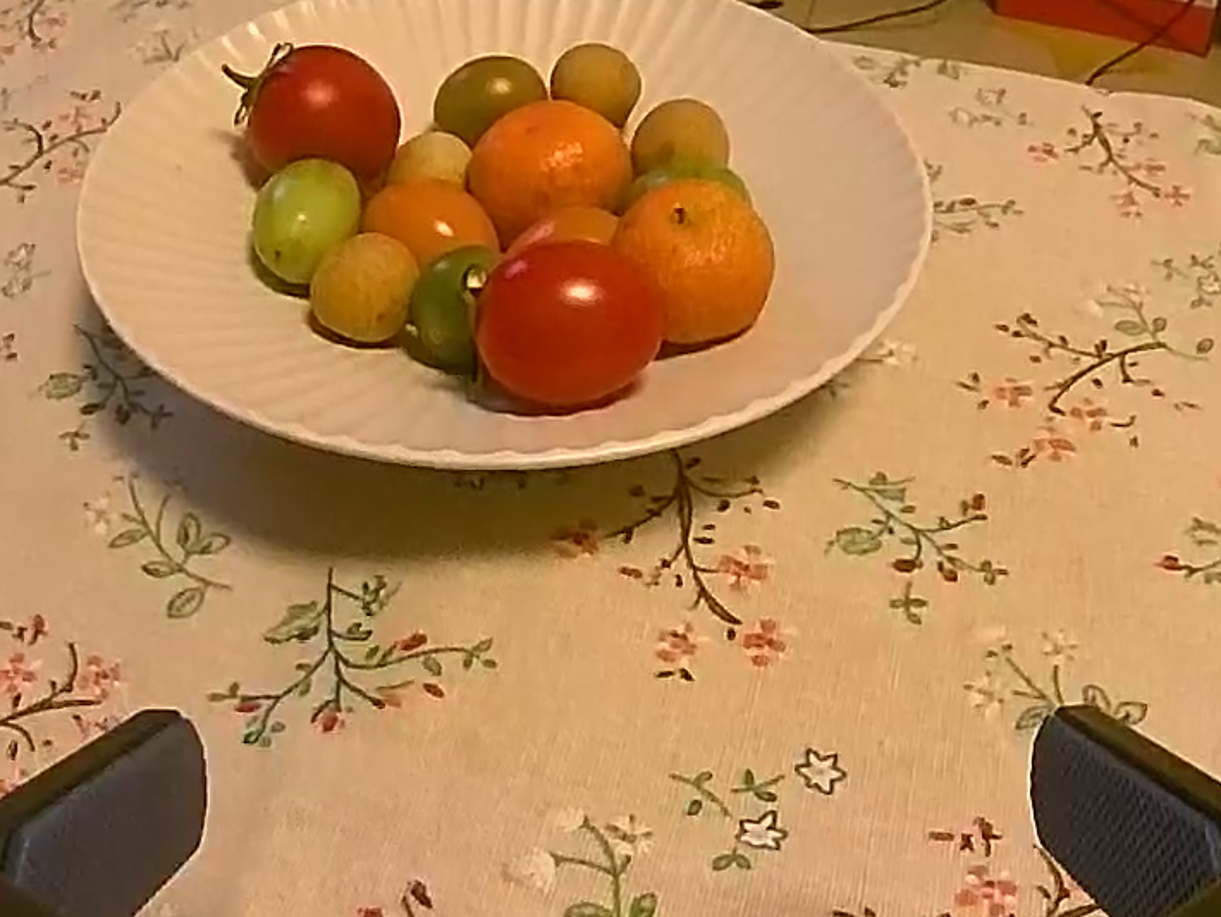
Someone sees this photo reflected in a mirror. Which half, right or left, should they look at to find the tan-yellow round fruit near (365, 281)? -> right
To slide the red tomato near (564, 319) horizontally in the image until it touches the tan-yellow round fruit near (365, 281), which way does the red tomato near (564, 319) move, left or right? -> left
